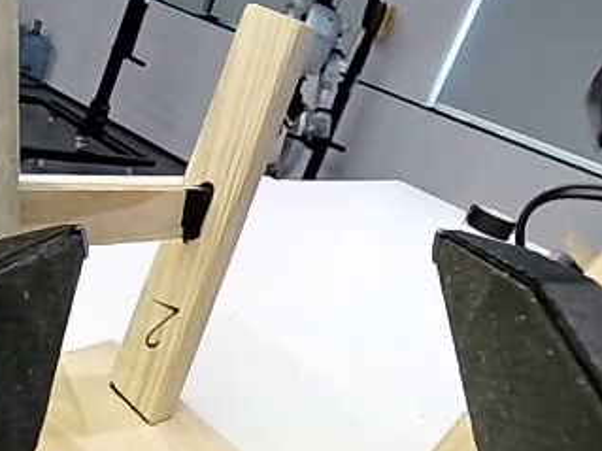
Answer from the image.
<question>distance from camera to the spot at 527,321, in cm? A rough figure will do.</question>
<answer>7 centimetres</answer>
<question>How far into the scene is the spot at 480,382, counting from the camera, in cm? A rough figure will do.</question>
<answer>8 centimetres</answer>
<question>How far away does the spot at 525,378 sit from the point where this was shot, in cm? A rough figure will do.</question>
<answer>7 centimetres</answer>
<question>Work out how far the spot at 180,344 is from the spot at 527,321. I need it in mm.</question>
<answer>245 millimetres</answer>
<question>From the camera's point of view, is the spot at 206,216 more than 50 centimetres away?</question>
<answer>No</answer>
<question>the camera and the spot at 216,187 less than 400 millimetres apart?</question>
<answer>Yes</answer>
